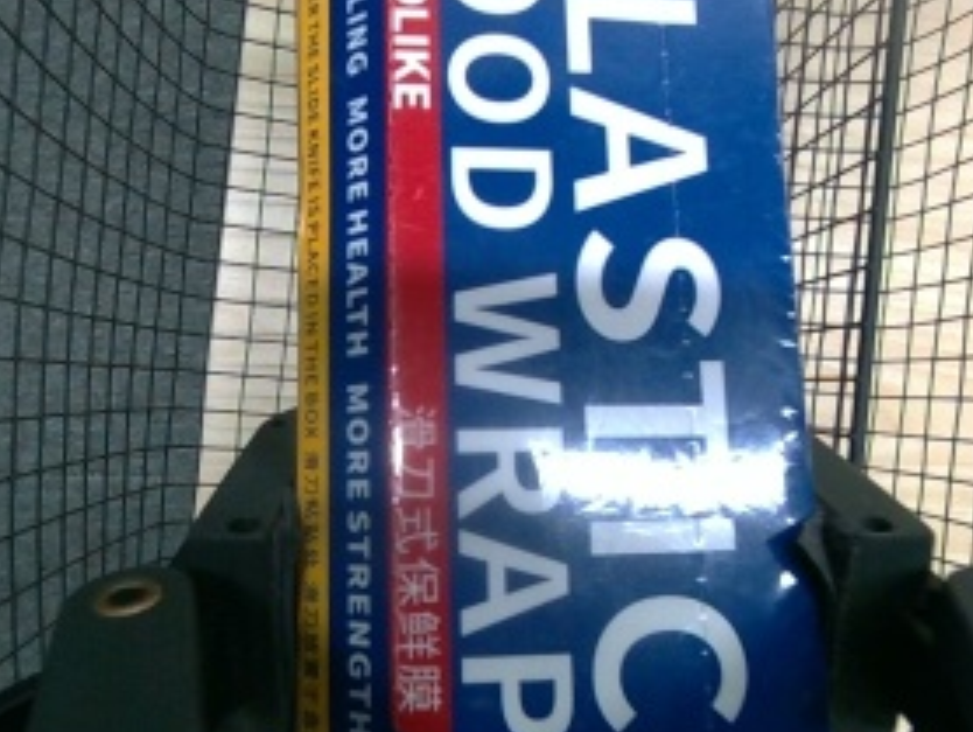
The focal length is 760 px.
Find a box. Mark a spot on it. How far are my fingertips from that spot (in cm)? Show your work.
Where the fingertips would meet: pixel (513, 460), depth ≈ 11.4 cm
Box: pixel (565, 653), depth ≈ 7.1 cm
Ahead = object depth − fingertip depth = 7.1 − 11.4 = -4.3 cm
Right of the fingertips ≈ 0.1 cm
Down from the fingertips ≈ 1.5 cm
Distance = √(ahead² + right² + down²) = √((-4.3)² + 0.1² + 1.5²) = 4.6 cm
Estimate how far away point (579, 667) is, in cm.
7.1
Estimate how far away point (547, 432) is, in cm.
7.3
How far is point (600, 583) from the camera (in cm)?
7.2
